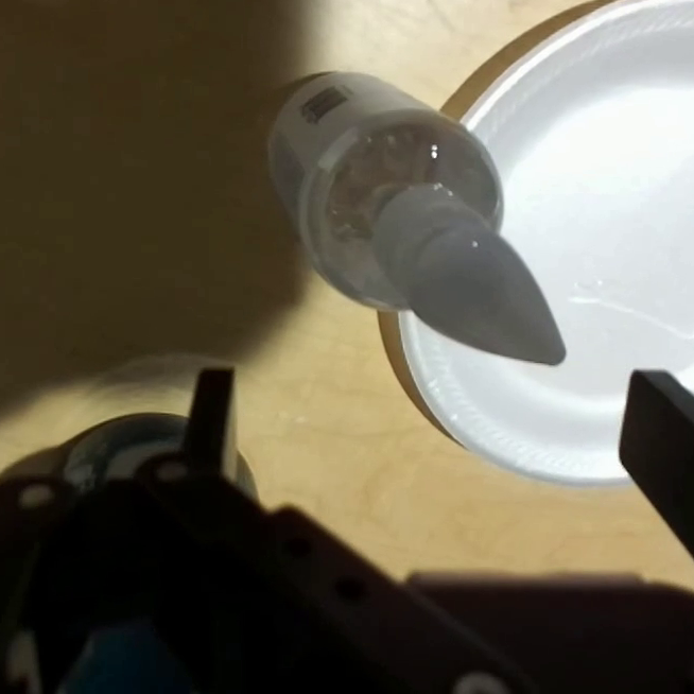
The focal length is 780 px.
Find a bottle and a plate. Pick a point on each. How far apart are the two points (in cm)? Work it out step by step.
Bottle: at (383, 172), depth ≈ 20.3 cm
Plate: at (689, 127), depth ≈ 31.8 cm
Offset in the image plane ≈ 14.5 cm
Depth offset = 31.8 - 20.3 = 11.5 cm
Distance = sqrt(offset in the image plane^2 + depth offset^2) = sqrt(14.5^2 + 11.5^2) = 18.5 cm
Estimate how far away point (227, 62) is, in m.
0.285
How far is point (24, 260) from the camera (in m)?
0.303
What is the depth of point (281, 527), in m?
0.096
